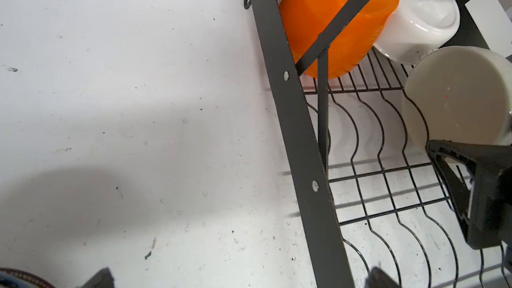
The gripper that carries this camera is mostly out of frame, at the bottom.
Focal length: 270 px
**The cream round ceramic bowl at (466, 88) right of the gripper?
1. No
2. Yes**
2

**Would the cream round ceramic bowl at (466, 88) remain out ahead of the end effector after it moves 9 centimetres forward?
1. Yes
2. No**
1

